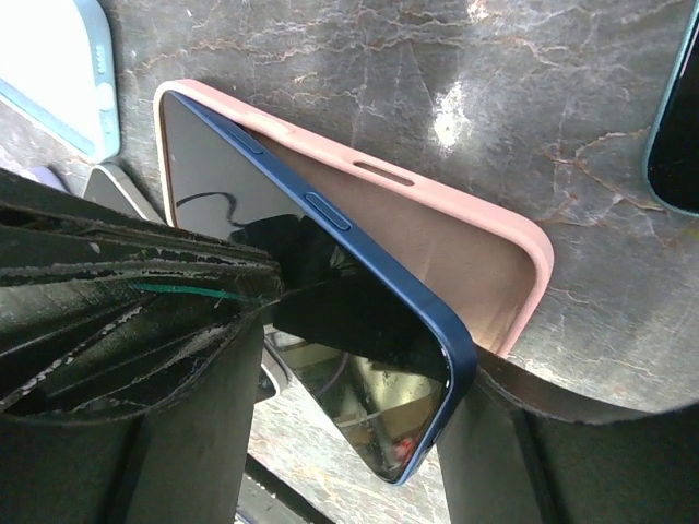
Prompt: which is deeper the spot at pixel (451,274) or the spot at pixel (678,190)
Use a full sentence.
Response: Looking at the spot at pixel (451,274) and the spot at pixel (678,190), the one further back is the spot at pixel (451,274).

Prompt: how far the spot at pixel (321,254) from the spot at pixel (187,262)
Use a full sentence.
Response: distance from the spot at pixel (321,254) to the spot at pixel (187,262) is roughly 3.3 cm

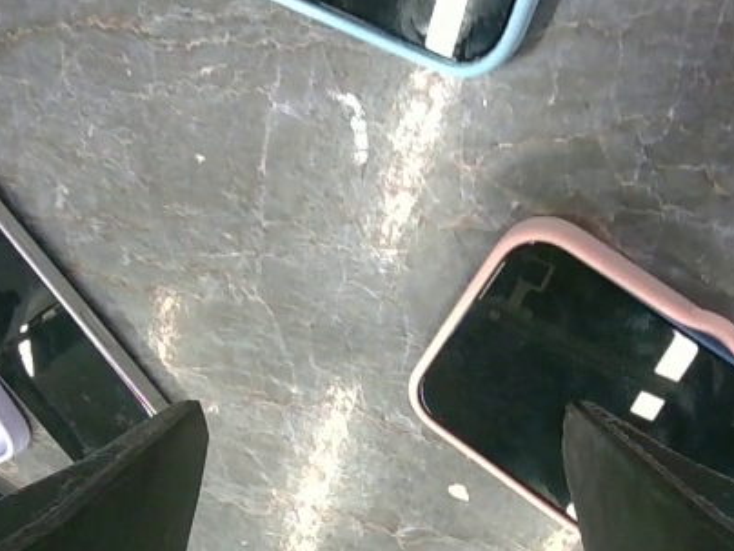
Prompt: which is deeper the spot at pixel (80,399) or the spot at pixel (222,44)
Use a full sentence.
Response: Looking at the spot at pixel (80,399) and the spot at pixel (222,44), the one further back is the spot at pixel (80,399).

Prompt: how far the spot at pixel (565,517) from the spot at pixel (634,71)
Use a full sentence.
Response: distance from the spot at pixel (565,517) to the spot at pixel (634,71) is roughly 12.5 cm

